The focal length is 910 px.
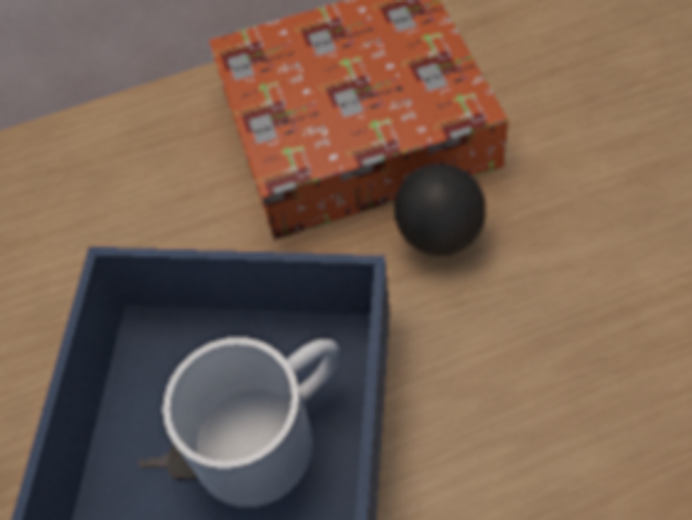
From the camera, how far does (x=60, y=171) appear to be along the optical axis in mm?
745

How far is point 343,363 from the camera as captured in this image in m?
0.635

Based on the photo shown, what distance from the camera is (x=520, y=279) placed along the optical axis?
0.660 meters

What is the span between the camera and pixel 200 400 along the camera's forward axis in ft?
1.951

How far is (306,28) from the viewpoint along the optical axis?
2.377 feet

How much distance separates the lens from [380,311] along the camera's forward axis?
0.572m

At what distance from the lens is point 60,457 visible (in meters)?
0.572

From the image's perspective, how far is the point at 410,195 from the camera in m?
0.633

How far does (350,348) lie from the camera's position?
25.20 inches
